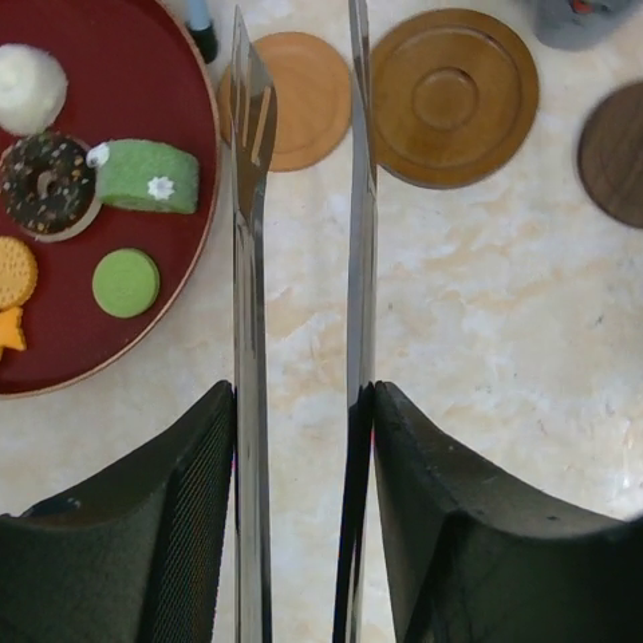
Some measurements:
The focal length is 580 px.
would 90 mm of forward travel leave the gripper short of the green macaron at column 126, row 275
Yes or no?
Yes
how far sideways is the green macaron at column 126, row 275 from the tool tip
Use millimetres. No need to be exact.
Estimate: 116 mm left.
